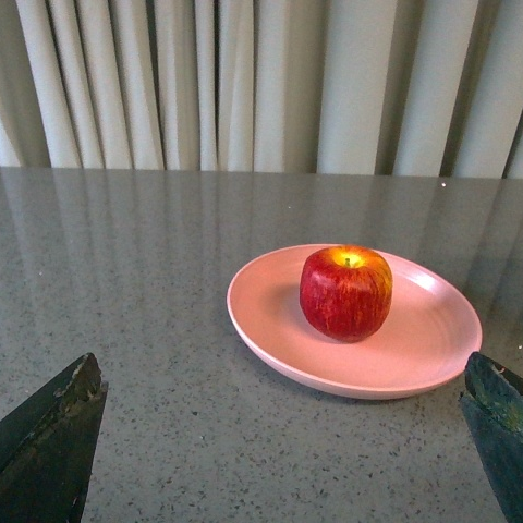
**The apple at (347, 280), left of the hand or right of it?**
right

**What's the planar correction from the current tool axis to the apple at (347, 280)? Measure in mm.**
right: 69; down: 90

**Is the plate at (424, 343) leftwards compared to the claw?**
No

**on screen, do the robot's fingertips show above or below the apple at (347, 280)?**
Below

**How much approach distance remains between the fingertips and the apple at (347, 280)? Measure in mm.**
180

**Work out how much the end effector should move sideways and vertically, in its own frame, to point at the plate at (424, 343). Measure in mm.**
right: 138; down: 151

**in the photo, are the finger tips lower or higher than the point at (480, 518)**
Higher

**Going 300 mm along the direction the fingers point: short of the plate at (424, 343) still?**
No

